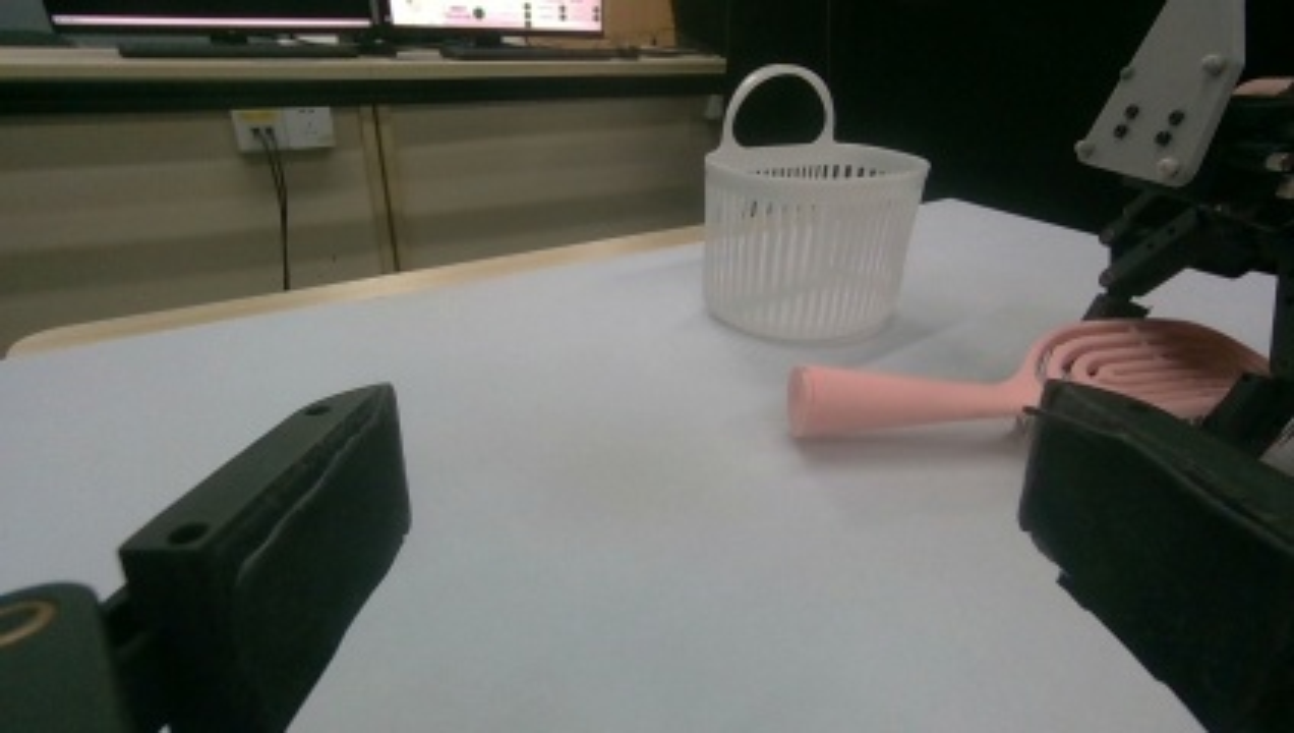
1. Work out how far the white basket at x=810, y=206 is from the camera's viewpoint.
It's about 33.6 centimetres away.
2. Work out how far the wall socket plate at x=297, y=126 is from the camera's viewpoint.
It's about 125.9 centimetres away.
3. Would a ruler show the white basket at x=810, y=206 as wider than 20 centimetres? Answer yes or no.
no
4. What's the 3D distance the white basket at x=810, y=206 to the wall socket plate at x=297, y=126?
Close to 125.0 centimetres.
